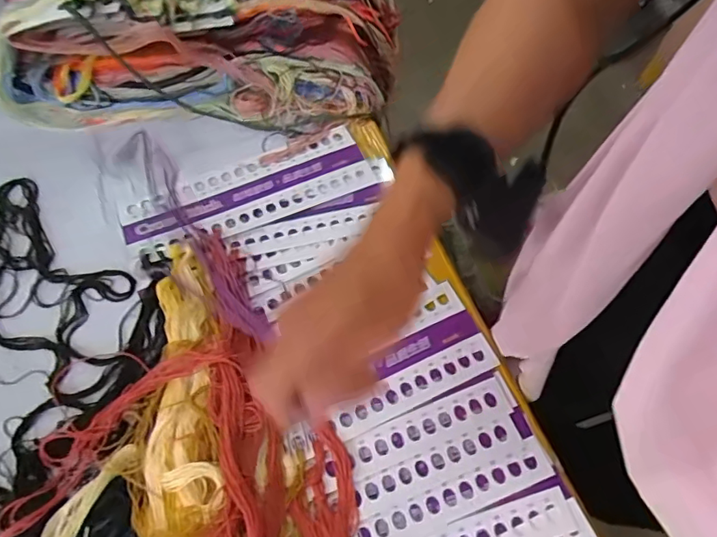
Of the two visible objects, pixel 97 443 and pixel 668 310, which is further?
pixel 97 443

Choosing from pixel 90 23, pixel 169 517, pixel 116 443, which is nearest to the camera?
pixel 169 517

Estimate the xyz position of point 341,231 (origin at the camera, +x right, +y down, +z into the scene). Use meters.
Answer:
(-0.015, -0.034, 0.483)

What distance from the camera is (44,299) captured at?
1.515 feet

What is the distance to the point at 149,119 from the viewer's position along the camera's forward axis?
0.558 m

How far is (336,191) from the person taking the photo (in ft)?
1.652

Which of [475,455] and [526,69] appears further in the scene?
[475,455]

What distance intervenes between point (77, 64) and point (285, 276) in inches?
13.47

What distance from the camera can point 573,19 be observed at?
12.30 inches

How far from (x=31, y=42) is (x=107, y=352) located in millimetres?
320

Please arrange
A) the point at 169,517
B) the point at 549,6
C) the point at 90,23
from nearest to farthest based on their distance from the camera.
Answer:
the point at 549,6 → the point at 169,517 → the point at 90,23

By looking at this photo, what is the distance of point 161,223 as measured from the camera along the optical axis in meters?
0.498

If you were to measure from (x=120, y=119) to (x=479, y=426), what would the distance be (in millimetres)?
477

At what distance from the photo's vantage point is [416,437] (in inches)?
15.63

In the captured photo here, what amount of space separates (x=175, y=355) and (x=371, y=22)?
428 millimetres

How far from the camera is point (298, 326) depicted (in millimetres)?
288

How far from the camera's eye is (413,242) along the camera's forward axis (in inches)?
11.53

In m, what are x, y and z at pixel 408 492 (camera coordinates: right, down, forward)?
(0.037, 0.165, 0.380)

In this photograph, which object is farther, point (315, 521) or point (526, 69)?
point (315, 521)

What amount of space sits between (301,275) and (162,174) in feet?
0.600

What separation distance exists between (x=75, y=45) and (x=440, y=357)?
18.27 inches

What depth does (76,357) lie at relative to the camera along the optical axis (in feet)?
1.410

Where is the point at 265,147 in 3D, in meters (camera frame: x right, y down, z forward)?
(-0.097, -0.126, 0.537)
